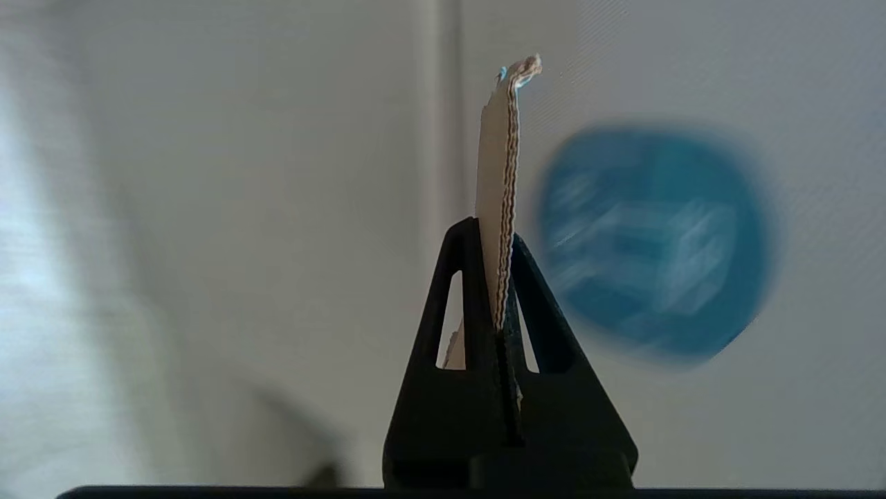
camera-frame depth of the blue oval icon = 178 mm
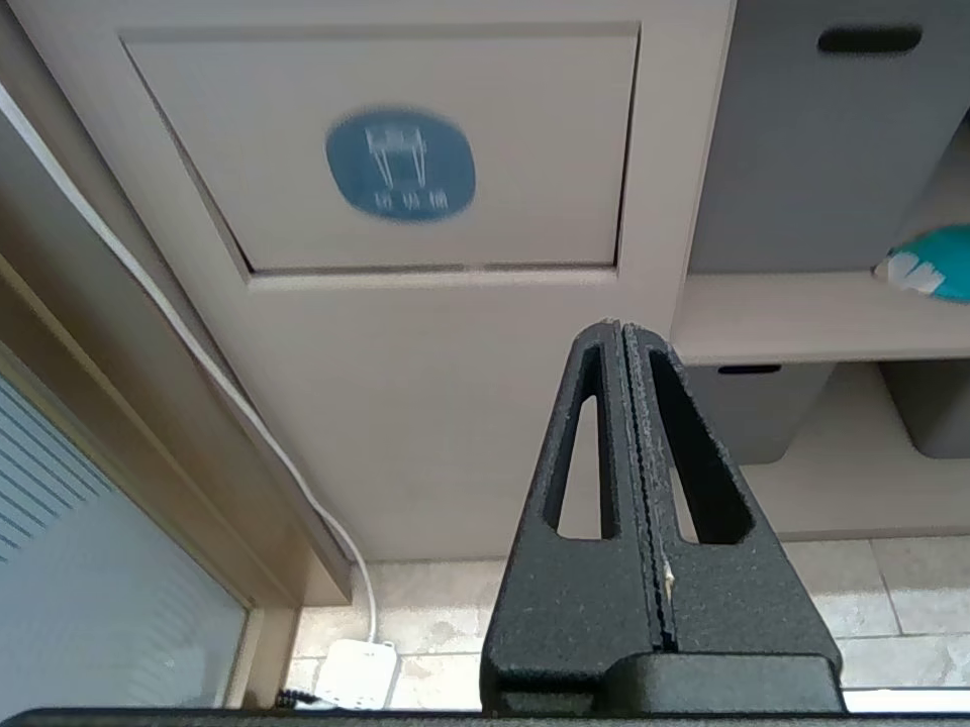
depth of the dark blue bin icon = 460 mm
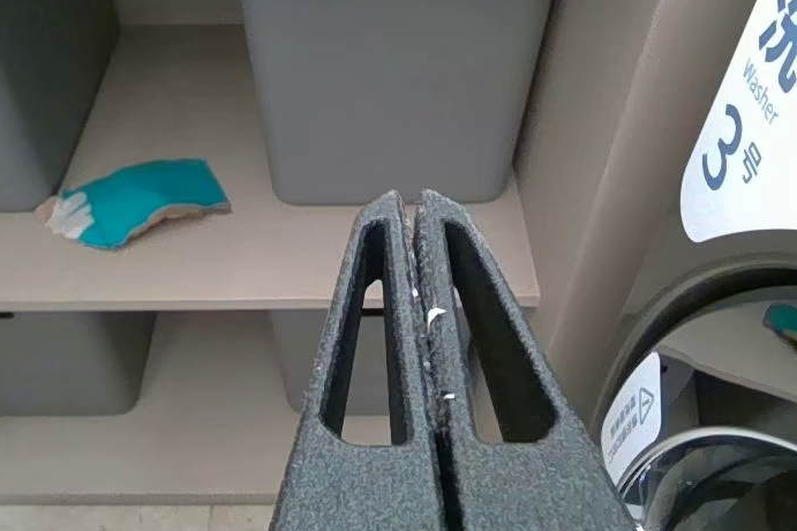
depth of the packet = 731 mm
